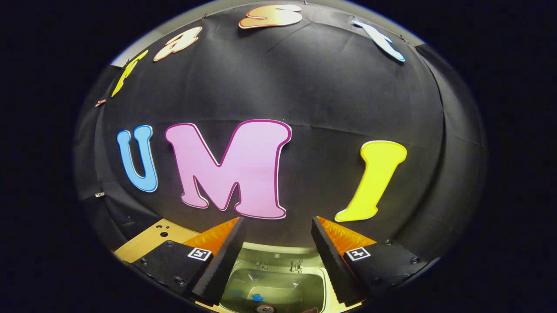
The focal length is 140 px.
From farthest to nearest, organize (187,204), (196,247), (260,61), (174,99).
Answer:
(187,204)
(174,99)
(260,61)
(196,247)

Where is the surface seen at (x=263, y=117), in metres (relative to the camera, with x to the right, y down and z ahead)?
(-0.033, -0.103, 0.272)

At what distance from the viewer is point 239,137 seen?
0.285m

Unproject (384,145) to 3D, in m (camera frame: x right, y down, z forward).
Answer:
(0.253, -0.044, 0.263)

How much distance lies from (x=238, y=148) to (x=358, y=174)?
289 millimetres

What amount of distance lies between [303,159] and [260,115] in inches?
5.46

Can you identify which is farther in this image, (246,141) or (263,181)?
(263,181)

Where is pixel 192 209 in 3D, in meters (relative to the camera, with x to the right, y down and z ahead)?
(-0.304, 0.192, 0.393)

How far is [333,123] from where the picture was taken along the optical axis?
0.871 feet

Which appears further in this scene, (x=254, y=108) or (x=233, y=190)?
(x=233, y=190)

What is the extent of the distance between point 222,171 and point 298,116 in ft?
0.737

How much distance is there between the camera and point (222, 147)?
0.296m

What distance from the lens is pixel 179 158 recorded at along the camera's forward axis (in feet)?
1.023

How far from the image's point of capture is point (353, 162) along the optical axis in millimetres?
290

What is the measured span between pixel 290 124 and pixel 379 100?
0.237 meters

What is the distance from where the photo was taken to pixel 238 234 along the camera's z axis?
0.111 metres

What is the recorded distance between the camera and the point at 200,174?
324 mm

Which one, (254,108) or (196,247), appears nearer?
(196,247)

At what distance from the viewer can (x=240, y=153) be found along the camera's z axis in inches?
11.69

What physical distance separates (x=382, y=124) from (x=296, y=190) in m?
0.281

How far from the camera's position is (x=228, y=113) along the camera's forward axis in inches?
10.71

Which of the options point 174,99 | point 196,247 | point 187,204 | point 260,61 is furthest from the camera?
point 187,204
